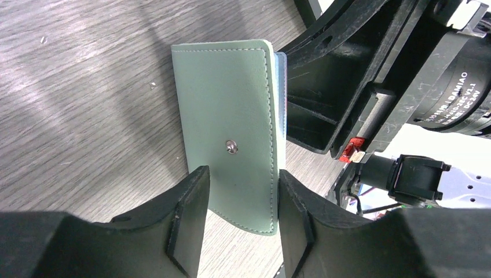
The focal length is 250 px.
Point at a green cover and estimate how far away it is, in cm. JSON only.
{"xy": [226, 78], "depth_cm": 12.4}
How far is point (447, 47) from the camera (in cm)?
9.9
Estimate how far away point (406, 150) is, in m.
0.731
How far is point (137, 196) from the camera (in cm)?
15.8
